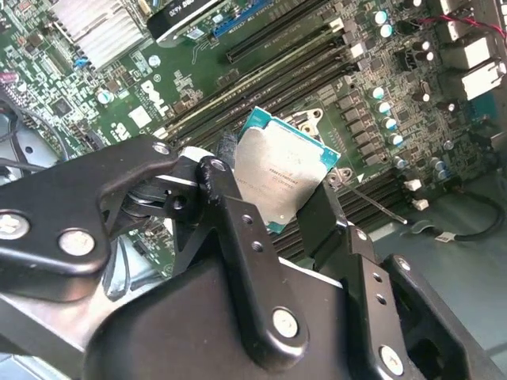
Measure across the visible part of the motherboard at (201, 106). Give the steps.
Actual size ≈ 35.8 cm
Edges: (20, 106), (498, 106)
Apparent size = 498 − 20 = 478 px
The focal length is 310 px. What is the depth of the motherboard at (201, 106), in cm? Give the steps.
Distance = focal length × actual size / apparent size = 310 × 35.8 / 478 = 23.2 cm
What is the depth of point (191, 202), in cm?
10.5
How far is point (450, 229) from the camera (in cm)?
24.3
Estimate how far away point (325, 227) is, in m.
0.13
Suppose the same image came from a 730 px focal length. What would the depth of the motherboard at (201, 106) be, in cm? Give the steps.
Distance = focal length × actual size / apparent size = 730 × 35.8 / 478 = 54.7 cm
